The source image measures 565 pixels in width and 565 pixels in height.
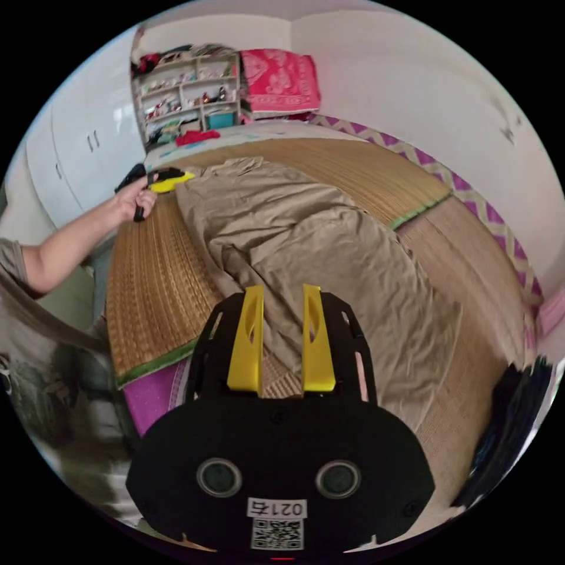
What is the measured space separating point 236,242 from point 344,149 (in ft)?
4.570

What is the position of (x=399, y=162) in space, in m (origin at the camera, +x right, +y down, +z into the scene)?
(1.140, -1.270, 1.154)

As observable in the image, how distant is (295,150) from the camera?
0.927 meters

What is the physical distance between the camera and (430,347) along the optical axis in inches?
12.17

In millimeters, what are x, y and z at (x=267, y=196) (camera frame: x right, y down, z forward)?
(-55, -292, 484)

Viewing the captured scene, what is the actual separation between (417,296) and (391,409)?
29.7 centimetres

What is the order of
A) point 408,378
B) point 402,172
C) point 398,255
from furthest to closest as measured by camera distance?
point 402,172
point 398,255
point 408,378

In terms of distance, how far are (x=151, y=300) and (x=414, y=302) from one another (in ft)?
2.133

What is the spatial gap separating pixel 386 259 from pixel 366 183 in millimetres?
560

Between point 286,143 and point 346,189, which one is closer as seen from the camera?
point 346,189

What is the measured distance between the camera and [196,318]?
315mm

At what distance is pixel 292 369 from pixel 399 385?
0.769 ft

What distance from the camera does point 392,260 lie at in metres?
0.421

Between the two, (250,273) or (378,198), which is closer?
(250,273)

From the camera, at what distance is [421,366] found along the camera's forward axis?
0.289 m

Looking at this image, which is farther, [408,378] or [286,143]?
[286,143]

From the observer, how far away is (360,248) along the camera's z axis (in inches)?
16.84

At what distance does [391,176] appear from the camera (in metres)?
0.840

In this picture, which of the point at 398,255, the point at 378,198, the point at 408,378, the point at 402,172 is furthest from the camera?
the point at 402,172

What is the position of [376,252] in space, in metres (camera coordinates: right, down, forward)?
(0.258, -0.104, 0.427)

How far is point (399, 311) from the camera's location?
0.350 meters

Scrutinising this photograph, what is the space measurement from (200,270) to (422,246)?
74.3cm

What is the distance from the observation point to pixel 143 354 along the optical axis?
255 millimetres
